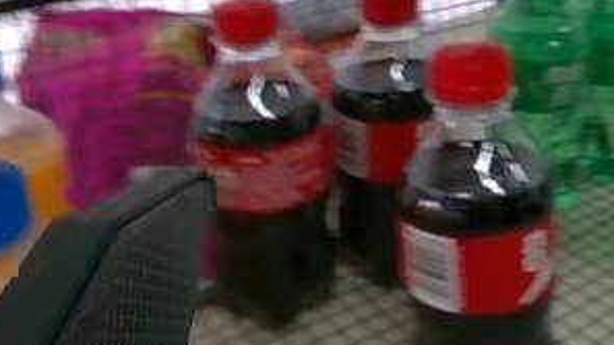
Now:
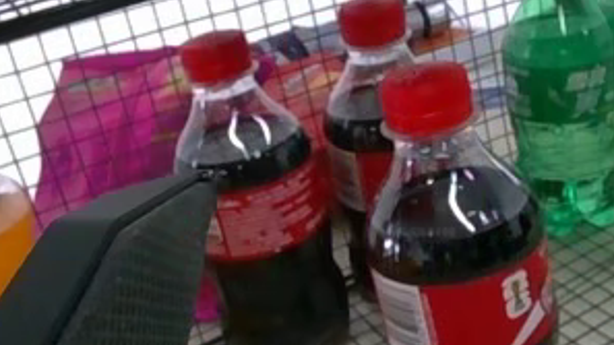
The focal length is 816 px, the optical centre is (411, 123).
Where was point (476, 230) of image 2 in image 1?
[505, 193]
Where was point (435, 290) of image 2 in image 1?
[469, 242]
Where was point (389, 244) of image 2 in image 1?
[424, 201]
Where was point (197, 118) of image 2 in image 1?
[224, 76]
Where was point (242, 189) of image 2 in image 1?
[261, 146]
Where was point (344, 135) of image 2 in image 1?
[352, 105]
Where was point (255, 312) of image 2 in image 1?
[258, 264]
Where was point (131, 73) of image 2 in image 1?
[112, 32]
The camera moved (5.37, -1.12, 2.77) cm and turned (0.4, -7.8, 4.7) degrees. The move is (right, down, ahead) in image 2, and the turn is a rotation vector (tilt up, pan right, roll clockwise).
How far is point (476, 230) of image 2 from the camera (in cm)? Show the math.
Same point in image 1: (505, 193)
Lens distortion: small
With the camera's turn undone = (505, 193) rotated by (-0.4, 7.8, -4.7) degrees = (626, 188)
Shift in x = 626 - 476 = 150 px
Pixels from centre = 626 - 411 = 215 px
Depth = (focal length * move right - pixels from centre * move ahead) / shift = (816 * 5.37 - 215 * 2.77) / 150 = (4381.92 - 595.55) / 150 = 3786.37 / 150 = 25.2 cm
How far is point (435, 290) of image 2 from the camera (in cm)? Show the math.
Same point in image 1: (469, 242)
Lens distortion: small
With the camera's turn undone = (469, 242) rotated by (-0.4, 7.8, -4.7) degrees = (593, 240)
Shift in x = 593 - 435 = 158 px
Pixels from centre = 593 - 411 = 182 px
Depth = (focal length * move right - pixels from centre * move ahead) / shift = (816 * 5.37 - 182 * 2.77) / 158 = (4381.92 - 504.14) / 158 = 3877.78 / 158 = 24.5 cm
